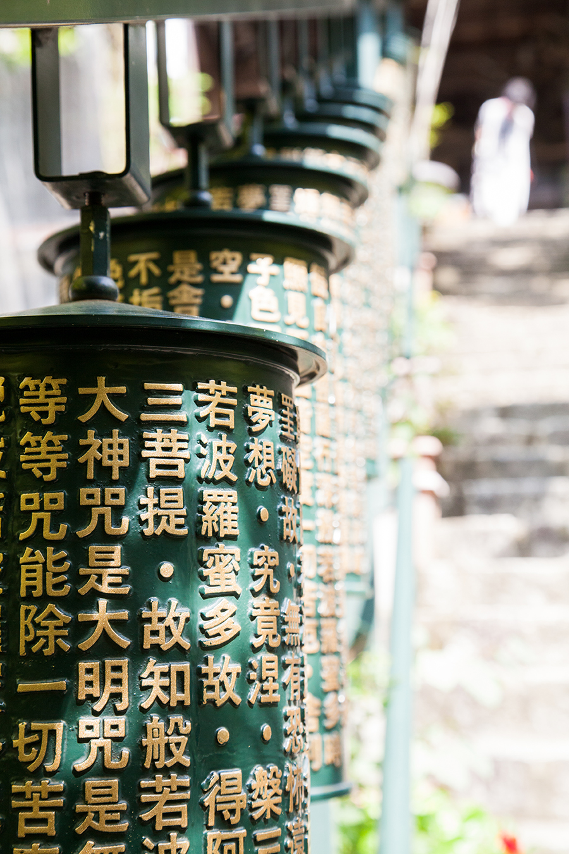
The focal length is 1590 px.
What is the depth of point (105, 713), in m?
1.15
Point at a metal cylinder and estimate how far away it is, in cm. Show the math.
Pixel: (219, 266)
Opposite edges: (42, 248), (326, 278)
Span in pixels = sqrt((326 - 42)^2 + (278 - 248)^2) = 286 px
Actual span: about 28.0 cm
Distance = focal length * actual span / span in pixels = 1590 * 28.0 / 286 = 155.7 cm
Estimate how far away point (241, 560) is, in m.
1.22
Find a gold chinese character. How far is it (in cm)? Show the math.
Pixel: (102, 742)
Opposite edges: (103, 717), (103, 767)
Span in pixels = 767 - 717 = 50 px
Actual span: about 3.6 cm
Distance = focal length * actual span / span in pixels = 1590 * 3.6 / 50 = 114.5 cm
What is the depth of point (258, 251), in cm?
155.5
